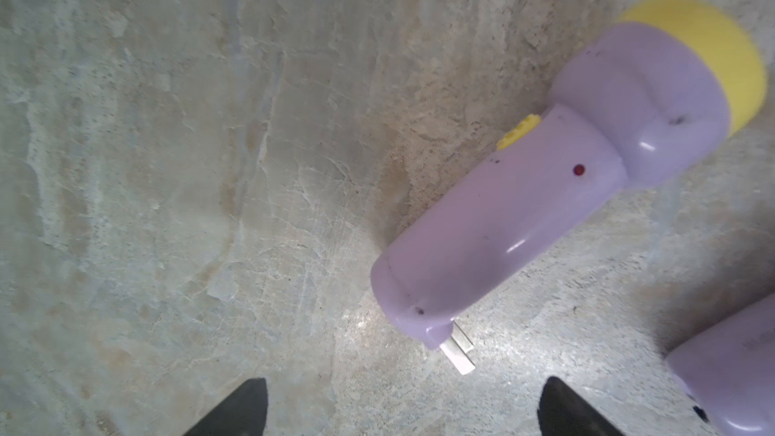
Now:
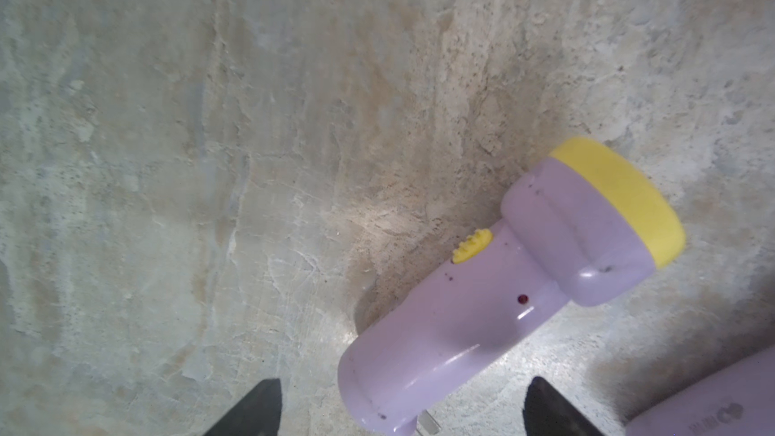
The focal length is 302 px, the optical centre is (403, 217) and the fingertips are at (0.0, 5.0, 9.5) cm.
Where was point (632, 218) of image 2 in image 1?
[712, 60]
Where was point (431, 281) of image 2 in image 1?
[475, 170]
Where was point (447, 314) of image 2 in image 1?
[496, 196]
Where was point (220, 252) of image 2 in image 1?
[250, 159]
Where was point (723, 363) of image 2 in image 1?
out of view
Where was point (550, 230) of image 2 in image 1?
[612, 93]
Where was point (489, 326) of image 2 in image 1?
[542, 203]
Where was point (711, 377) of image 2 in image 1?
[763, 300]
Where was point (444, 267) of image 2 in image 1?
[488, 157]
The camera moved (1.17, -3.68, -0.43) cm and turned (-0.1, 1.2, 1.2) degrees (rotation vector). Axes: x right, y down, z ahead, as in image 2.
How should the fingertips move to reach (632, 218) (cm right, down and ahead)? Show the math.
In image 1: (712, 60)
Lens distortion: small
Corrected for the turn = (712, 60) rotated by (0.1, -1.2, -1.2) degrees = (696, 56)
Parallax in y = 56 - 218 = -162 px
Pixels from centre = 56 - 217 = -161 px
Depth = (focal length * move down - pixels from centre * move ahead) / parallax = (302 * (-3.68) - (-161) * (-0.43)) / (-162) = (-1111.36 - 69.23) / (-162) = -1180.59 / (-162) = 7.3 cm
Right of the camera = (x - centre x) * depth / focal length = (632 - 403) * 7.3 / 302 = 5.5 cm
Down from the camera = (y - centre y) * depth / focal length = (218 - 217) * 7.3 / 302 = 0.0 cm
From the fingertips = (right, down, depth) - fingertips = (5.5, 0.0, 7.3) - (0.0, 5.0, 9.5) = (5.5, -5.0, -2.2) cm
Between the fingers? no
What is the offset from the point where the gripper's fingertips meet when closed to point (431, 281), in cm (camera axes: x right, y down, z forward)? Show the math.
In image 1: (475, 170)
Lens distortion: small
Corrected for the turn = (475, 170) rotated by (0.1, -1.2, -1.2) degrees = (467, 168)
Parallax in y = 168 - 281 = -113 px
Pixels from centre = 168 - 217 = -49 px
Depth = (focal length * move down - pixels from centre * move ahead) / parallax = (302 * (-3.68) - (-49) * (-0.43)) / (-113) = (-1111.36 - 21.07) / (-113) = -1132.43 / (-113) = 10.0 cm
Right of the camera = (x - centre x) * depth / focal length = (431 - 403) * 10.0 / 302 = 0.9 cm
Down from the camera = (y - centre y) * depth / focal length = (281 - 217) * 10.0 / 302 = 2.1 cm
From the fingertips = (right, down, depth) - fingertips = (0.9, 2.1, 10.0) - (0.0, 5.0, 9.5) = (0.9, -2.9, 0.5) cm
Between the fingers? no
